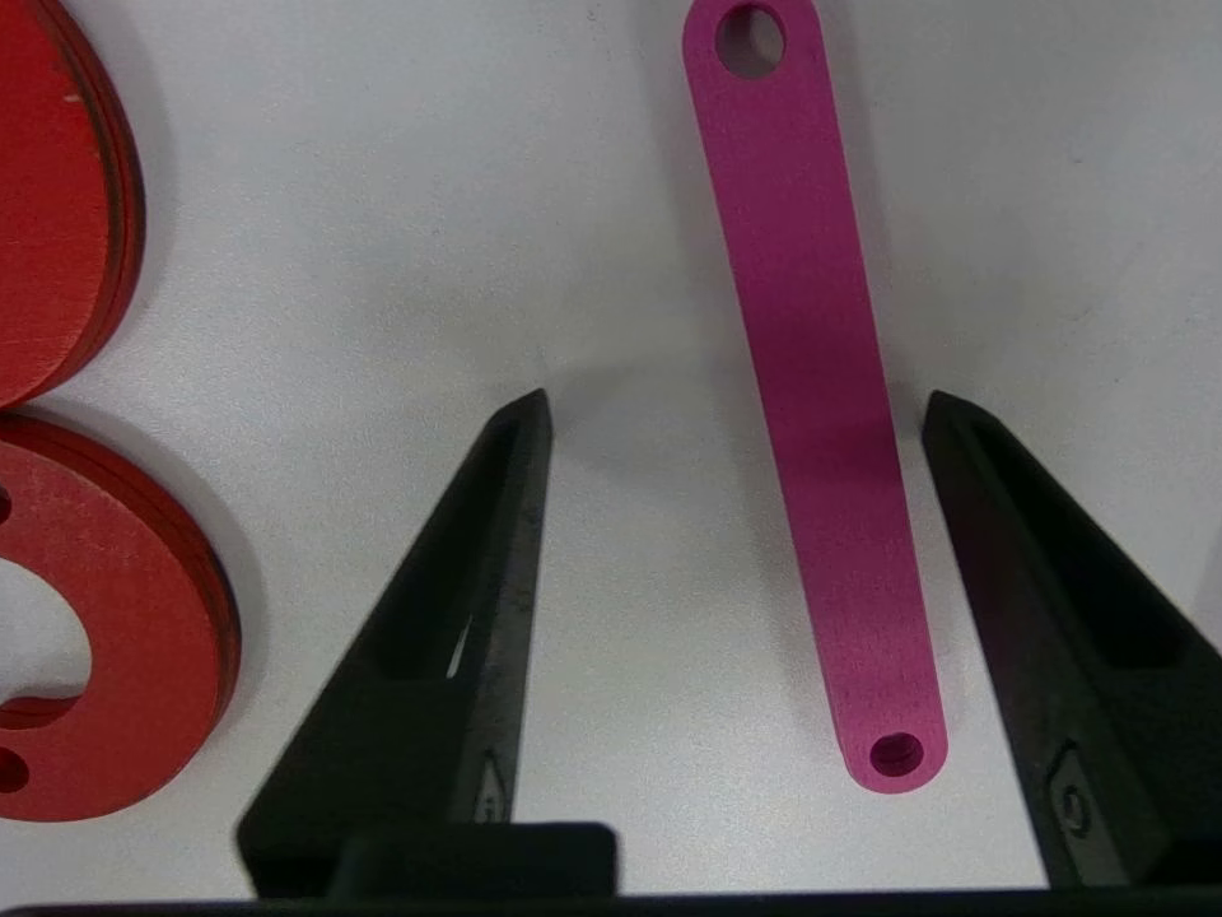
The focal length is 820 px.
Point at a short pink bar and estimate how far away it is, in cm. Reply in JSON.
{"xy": [822, 420], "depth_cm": 12.0}
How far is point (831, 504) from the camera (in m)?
0.124
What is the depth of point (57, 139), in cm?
10.4
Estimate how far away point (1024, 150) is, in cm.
11.4
